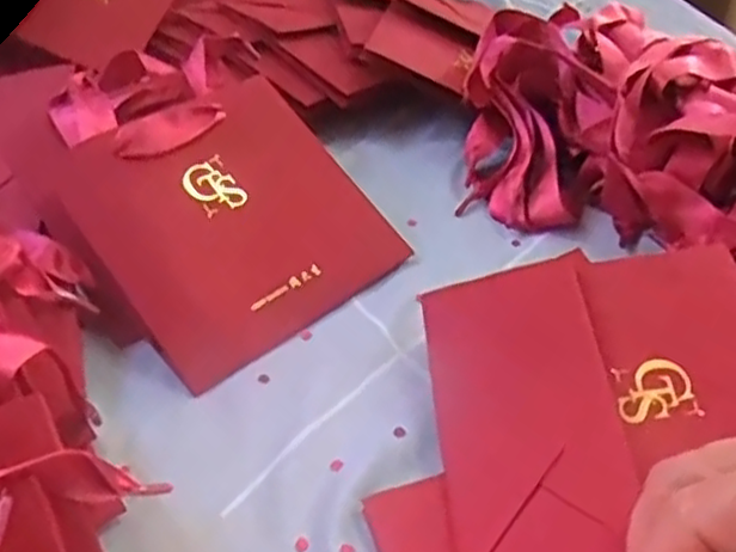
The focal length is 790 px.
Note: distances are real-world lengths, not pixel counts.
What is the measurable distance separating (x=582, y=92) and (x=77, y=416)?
0.33 metres

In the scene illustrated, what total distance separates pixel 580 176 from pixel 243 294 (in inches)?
8.54

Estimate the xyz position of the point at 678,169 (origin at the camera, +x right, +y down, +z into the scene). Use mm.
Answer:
(162, -56, 412)

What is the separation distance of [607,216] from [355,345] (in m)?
0.17

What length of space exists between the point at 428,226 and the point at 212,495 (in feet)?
0.67

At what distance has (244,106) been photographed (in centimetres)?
44.4

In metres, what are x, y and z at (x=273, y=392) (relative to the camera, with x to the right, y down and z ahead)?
(-0.043, 0.053, 0.360)

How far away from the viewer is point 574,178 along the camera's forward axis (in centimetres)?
47.5

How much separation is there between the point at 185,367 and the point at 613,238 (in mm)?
235

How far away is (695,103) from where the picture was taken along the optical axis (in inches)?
16.15

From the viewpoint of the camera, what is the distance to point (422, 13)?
56.6cm

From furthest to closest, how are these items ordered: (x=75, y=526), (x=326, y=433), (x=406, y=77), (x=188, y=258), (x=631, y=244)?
1. (x=406, y=77)
2. (x=631, y=244)
3. (x=188, y=258)
4. (x=326, y=433)
5. (x=75, y=526)

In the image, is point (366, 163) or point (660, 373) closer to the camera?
point (660, 373)

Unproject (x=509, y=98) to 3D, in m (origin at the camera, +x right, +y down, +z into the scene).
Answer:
(0.087, -0.109, 0.486)

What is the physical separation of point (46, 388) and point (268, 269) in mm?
127

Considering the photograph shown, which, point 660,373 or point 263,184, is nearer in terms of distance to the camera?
point 660,373

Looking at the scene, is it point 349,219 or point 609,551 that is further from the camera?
point 349,219

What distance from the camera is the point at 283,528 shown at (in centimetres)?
30.8

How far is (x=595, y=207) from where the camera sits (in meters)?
0.46

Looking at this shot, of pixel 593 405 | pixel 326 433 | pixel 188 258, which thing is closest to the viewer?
pixel 593 405

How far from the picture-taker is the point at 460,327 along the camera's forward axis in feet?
1.14

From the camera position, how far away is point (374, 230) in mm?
426

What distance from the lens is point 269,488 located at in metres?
0.32
